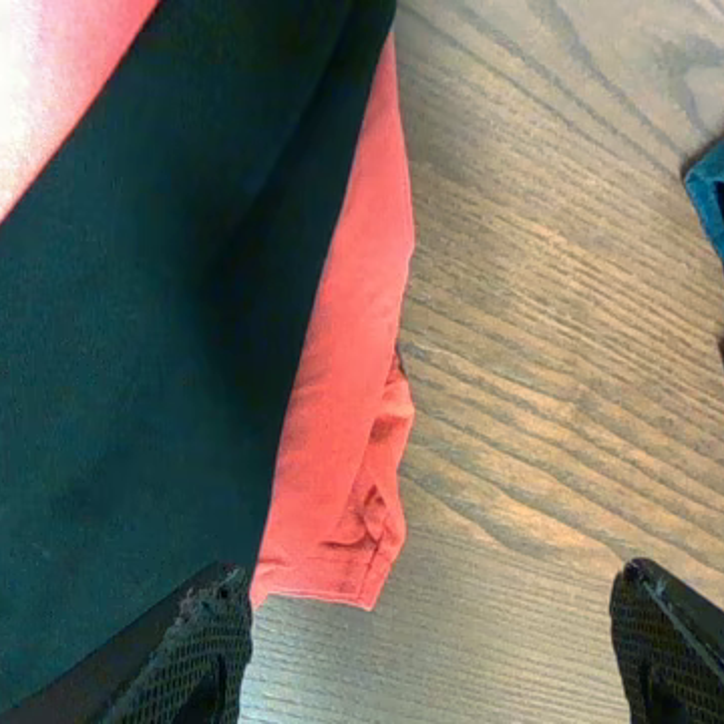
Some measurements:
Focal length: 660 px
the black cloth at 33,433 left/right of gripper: Left.
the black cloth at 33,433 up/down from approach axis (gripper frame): 3.4cm down.
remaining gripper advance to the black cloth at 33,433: 9.7cm.
